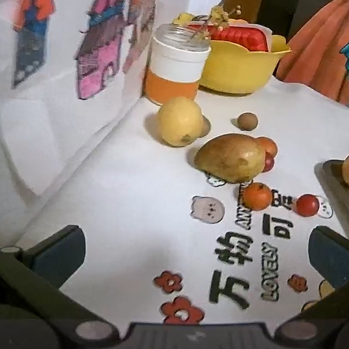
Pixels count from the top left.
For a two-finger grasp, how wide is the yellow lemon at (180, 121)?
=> 2.4 in.
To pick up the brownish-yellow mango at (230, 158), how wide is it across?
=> 2.7 in.
